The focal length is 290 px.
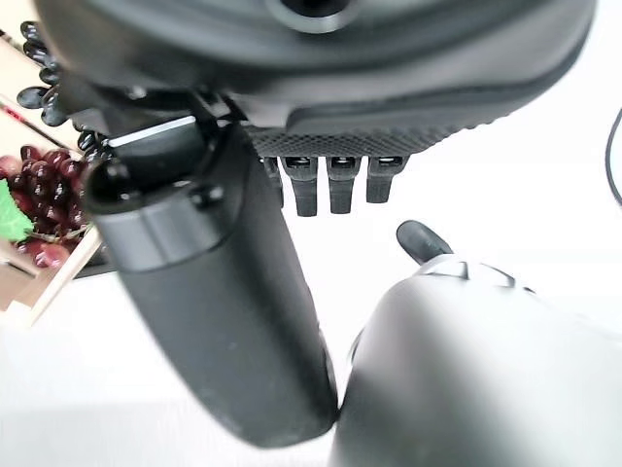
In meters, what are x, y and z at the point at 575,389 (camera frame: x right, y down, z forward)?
(0.077, 0.043, 0.084)

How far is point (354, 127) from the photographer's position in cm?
6.0

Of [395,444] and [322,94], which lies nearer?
[322,94]

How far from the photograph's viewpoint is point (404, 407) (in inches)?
2.91

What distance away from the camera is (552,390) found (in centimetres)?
8.2

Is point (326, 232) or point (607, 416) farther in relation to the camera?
point (326, 232)

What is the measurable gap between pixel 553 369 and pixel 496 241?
1.718 ft

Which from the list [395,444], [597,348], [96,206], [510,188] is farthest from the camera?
[510,188]

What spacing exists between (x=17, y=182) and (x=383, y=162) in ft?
1.51

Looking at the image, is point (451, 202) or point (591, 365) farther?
point (451, 202)

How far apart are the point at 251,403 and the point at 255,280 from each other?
1.47 inches

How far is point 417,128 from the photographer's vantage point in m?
0.07

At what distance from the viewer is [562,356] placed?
93 mm

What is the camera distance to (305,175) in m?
0.14

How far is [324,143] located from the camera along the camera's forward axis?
0.277ft

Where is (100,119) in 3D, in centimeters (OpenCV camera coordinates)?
(-3.9, -2.3, 5.4)

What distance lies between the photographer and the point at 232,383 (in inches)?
2.74

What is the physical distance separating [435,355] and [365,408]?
0.03 metres

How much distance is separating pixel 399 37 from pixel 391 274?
22.34 inches

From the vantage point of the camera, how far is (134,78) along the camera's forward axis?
0.05 m

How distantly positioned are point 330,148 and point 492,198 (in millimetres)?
557

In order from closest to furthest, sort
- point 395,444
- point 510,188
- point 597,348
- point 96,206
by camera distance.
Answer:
point 96,206
point 395,444
point 597,348
point 510,188

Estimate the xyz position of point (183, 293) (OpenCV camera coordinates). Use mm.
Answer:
(-24, 10, 55)
